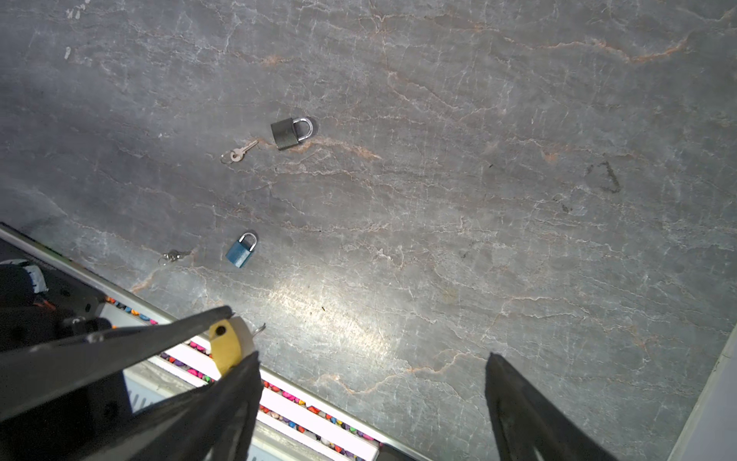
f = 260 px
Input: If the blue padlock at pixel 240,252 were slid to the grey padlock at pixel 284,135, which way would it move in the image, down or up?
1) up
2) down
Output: 1
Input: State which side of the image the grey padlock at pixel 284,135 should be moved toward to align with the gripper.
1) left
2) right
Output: 2
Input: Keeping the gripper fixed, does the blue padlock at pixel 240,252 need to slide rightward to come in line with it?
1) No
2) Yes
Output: 2
